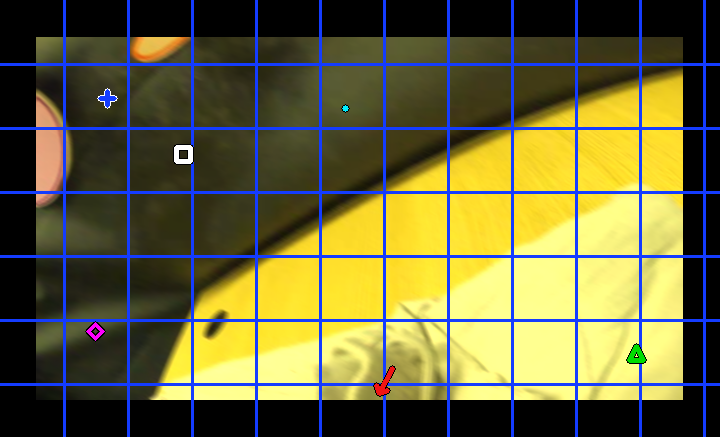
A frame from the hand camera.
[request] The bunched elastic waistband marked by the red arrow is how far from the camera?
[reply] ~136 mm
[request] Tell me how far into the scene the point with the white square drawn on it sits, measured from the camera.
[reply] ~350 mm
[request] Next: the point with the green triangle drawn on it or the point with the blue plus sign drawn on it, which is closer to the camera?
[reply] the point with the green triangle drawn on it
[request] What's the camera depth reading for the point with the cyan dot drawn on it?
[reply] ~364 mm
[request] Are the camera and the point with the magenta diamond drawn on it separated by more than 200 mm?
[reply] yes
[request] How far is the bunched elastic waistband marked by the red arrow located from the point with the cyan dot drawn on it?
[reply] ~319 mm
